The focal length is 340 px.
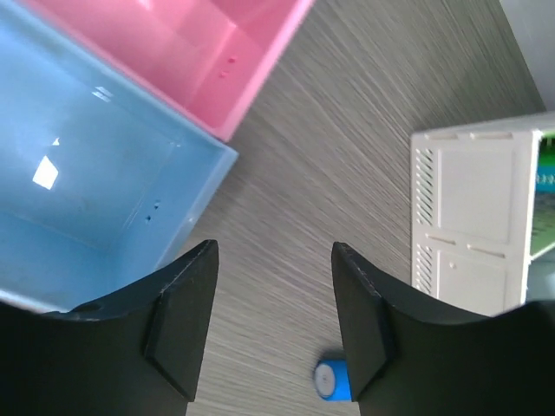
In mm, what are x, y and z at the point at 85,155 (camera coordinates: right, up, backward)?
(-92, 25, -160)

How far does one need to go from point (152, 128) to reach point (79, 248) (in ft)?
0.223

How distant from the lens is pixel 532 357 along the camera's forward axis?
0.036 m

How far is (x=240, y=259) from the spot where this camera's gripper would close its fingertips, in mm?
69

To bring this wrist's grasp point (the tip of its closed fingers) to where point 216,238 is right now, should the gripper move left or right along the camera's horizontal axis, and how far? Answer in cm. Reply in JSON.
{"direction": "left", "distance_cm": 3.4}

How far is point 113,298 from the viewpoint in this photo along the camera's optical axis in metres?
0.082

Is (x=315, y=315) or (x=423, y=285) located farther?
(x=423, y=285)

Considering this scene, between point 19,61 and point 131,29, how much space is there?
5.0 cm

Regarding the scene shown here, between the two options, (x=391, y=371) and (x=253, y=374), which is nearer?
(x=391, y=371)

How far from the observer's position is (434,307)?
77mm

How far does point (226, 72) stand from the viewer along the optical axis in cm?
16.5

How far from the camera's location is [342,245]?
0.139 m

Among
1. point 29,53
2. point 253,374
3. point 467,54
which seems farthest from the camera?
point 467,54

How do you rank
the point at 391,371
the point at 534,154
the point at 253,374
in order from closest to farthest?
the point at 391,371 → the point at 534,154 → the point at 253,374

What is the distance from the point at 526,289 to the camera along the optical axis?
0.241 meters

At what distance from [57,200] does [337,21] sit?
195 millimetres

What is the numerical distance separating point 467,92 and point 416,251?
0.149 metres

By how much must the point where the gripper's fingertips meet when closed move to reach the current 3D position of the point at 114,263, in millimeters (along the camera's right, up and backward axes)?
(-77, -10, -16)

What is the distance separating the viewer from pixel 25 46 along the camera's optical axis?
0.141m

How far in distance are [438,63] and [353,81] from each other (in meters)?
0.092

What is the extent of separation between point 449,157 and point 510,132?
0.044 meters

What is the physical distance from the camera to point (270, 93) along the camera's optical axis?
205mm

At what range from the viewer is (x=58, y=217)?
15.8 centimetres

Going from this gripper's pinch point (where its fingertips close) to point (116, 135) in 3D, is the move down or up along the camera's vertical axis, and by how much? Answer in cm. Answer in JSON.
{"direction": "up", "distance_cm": 5.3}

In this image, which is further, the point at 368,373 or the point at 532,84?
the point at 532,84

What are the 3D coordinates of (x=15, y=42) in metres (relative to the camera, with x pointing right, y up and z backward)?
(-0.109, 0.068, -0.139)

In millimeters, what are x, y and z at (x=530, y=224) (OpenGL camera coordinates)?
(157, -10, -209)
